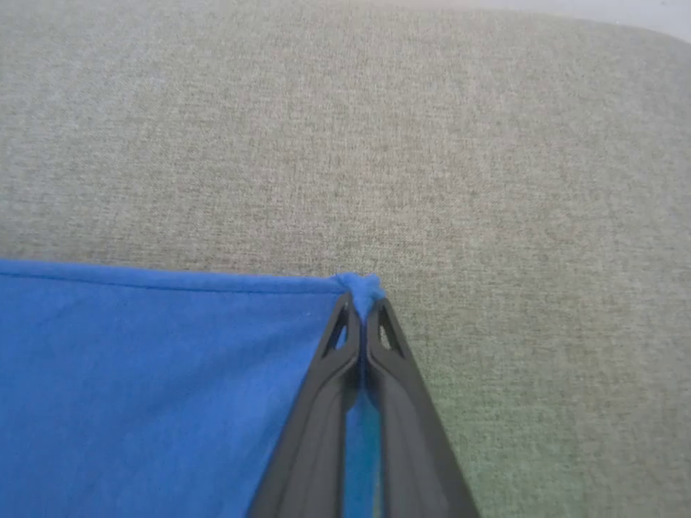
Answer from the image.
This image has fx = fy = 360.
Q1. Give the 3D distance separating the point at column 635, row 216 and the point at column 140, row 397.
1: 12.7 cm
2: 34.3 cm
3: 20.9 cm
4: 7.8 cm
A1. 3: 20.9 cm

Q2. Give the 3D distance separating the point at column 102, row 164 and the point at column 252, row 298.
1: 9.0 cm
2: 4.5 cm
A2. 1: 9.0 cm

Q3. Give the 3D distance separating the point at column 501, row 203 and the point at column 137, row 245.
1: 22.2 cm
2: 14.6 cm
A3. 2: 14.6 cm

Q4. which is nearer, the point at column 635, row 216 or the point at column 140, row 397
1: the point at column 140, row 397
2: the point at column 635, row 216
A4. 1: the point at column 140, row 397

